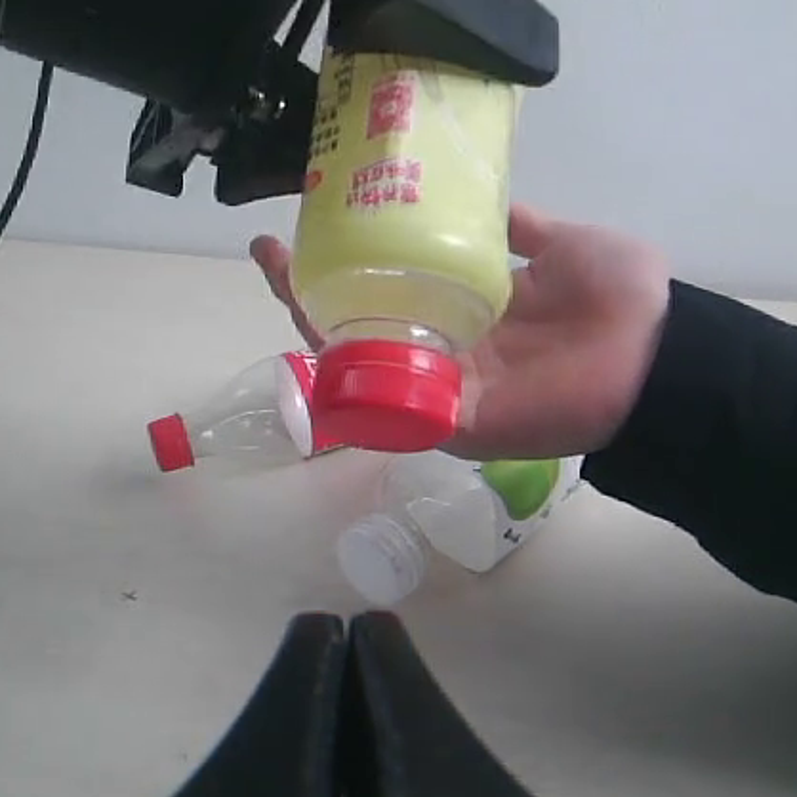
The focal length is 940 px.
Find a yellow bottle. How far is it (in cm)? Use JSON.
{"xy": [401, 248], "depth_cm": 22.4}
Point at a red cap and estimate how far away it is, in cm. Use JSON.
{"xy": [388, 395], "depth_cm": 23.0}
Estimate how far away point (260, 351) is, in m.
0.679
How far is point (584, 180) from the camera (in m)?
0.697
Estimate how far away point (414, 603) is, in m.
0.459
